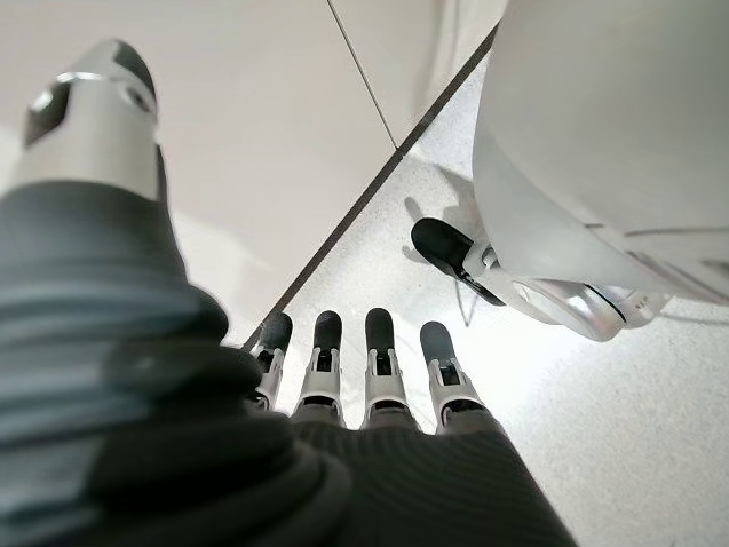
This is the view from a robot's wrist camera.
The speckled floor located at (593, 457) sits 48.6 cm from the camera.
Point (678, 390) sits 47.2 cm from the camera.
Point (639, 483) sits 47.3 cm from the camera.
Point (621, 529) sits 47.1 cm from the camera.
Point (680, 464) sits 46.6 cm from the camera.
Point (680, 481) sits 46.5 cm from the camera.
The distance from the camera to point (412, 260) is 56.7 cm.
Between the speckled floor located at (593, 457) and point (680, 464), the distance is 10.4 cm.
